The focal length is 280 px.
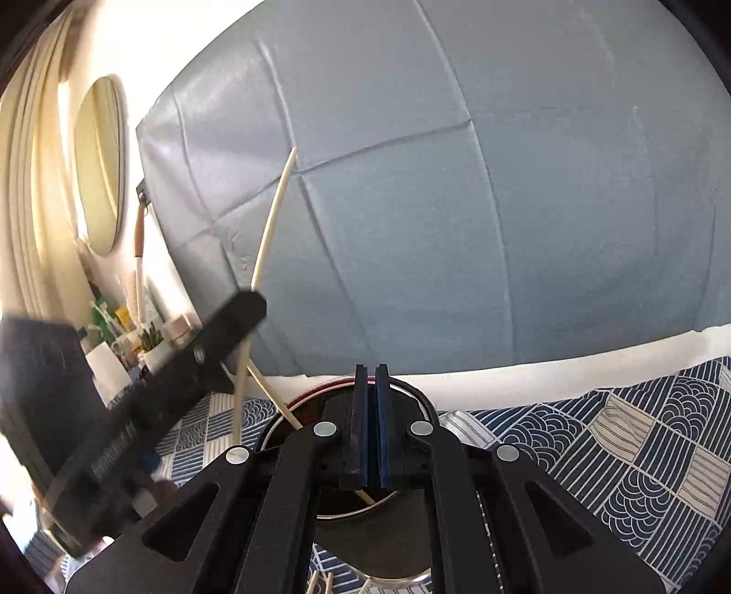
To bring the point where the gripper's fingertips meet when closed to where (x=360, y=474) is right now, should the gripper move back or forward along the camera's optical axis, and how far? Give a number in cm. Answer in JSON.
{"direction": "back", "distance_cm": 6.4}

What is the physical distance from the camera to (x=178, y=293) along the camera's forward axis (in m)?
0.534

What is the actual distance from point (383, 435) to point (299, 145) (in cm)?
33.2

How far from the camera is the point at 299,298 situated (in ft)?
1.331

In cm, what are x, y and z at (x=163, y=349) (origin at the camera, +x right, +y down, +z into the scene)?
(-43.5, 9.9, 49.0)

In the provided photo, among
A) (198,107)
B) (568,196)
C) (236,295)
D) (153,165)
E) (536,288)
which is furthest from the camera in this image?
(153,165)

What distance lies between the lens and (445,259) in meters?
0.305

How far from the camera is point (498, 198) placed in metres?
0.254

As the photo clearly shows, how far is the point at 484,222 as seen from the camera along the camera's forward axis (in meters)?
0.270

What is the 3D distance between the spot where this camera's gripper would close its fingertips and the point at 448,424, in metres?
0.230

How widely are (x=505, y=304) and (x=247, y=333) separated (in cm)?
28.8

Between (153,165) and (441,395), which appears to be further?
(153,165)

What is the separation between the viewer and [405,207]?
293 millimetres

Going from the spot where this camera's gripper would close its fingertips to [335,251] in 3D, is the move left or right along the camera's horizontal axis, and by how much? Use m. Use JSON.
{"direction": "left", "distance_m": 0.037}

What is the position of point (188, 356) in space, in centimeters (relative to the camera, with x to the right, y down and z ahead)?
(-7.1, 2.1, 9.6)

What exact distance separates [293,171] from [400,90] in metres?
0.164

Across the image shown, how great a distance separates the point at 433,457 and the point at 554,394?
310 mm

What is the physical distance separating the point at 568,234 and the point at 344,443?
304 mm

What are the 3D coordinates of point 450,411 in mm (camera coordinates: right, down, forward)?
(108, 135, 323)

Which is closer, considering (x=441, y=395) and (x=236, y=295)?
(x=236, y=295)

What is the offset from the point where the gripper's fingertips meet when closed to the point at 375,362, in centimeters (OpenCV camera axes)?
(1.5, 5.1, 28.7)

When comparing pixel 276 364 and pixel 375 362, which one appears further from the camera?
pixel 276 364

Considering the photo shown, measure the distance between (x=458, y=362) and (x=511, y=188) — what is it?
23.5 cm

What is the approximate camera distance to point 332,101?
0.851ft

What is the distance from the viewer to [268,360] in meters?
0.510

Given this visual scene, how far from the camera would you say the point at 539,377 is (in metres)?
0.308

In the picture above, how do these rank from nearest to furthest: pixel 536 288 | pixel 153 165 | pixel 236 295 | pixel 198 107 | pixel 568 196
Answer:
pixel 236 295
pixel 568 196
pixel 536 288
pixel 198 107
pixel 153 165
